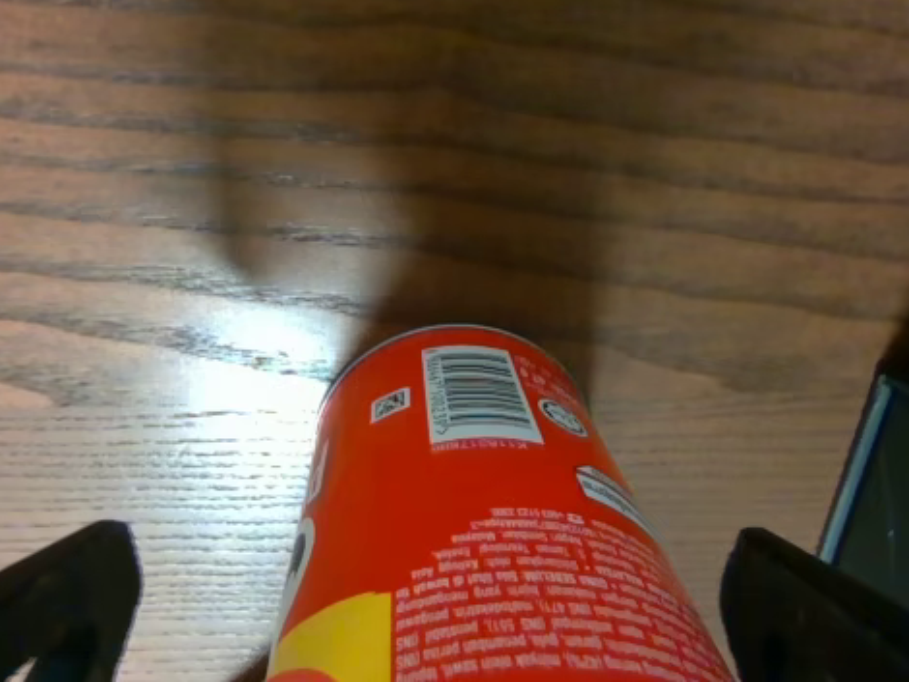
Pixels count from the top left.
Prompt: Tell me the sideways distance I'd have to cover to line up with the can near (480,568).
Response: right: 0.008 metres

